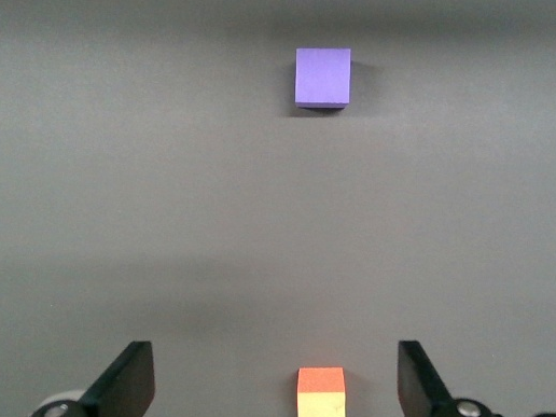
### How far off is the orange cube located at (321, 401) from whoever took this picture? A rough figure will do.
52 cm

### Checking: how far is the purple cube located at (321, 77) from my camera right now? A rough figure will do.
47 cm

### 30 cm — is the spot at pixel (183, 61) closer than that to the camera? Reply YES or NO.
NO

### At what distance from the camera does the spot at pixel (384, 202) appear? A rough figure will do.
54 cm

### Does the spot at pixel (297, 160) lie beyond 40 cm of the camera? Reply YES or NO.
YES

